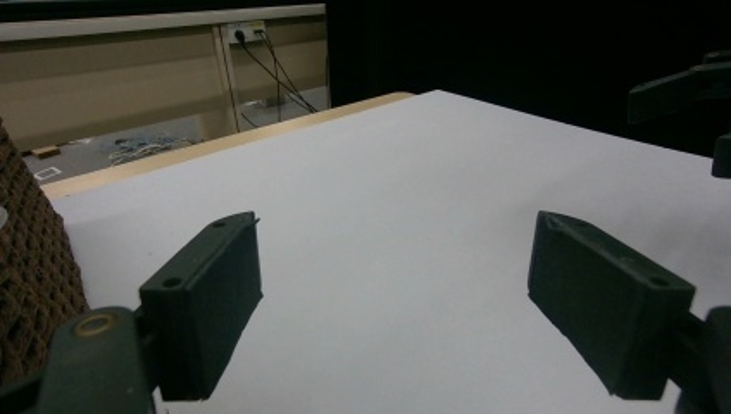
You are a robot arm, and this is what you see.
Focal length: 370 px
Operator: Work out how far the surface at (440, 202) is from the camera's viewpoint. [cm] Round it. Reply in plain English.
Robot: In camera coordinates, the surface at (440, 202) has a depth of 38 centimeters.
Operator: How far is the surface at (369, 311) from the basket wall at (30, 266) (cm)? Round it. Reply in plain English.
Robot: The basket wall at (30, 266) lies at a distance from the surface at (369, 311) of about 19 centimeters.
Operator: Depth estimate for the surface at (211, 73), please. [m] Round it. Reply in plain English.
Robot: From where the picture was taken, the surface at (211, 73) is about 1.65 meters away.
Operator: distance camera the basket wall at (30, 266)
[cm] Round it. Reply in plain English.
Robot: In camera coordinates, the basket wall at (30, 266) has a depth of 18 centimeters.
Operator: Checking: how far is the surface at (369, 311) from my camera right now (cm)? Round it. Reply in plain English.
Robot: The surface at (369, 311) sits 26 centimeters from the camera.
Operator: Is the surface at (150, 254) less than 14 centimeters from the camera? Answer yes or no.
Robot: No
